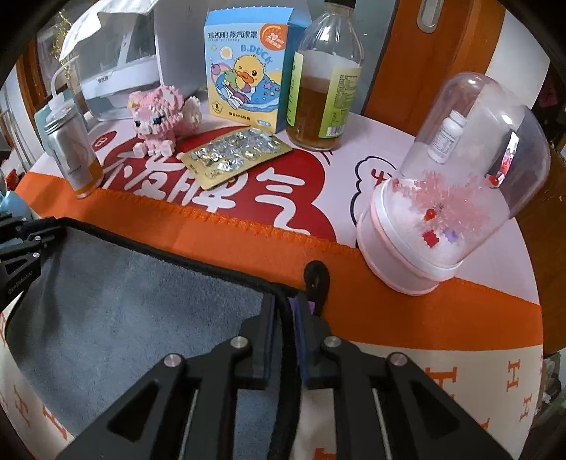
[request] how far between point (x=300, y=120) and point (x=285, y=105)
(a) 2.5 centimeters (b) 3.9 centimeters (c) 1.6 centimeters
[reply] (b)
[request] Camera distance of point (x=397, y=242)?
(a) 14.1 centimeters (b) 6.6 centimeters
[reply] (a)
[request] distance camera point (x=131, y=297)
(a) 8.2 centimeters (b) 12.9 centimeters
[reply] (b)
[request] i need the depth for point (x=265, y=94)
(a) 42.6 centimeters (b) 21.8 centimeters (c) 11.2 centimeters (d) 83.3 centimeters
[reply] (b)
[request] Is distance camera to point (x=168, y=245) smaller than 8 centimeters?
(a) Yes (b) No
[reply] (b)
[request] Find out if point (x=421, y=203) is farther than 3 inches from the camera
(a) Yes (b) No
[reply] (a)
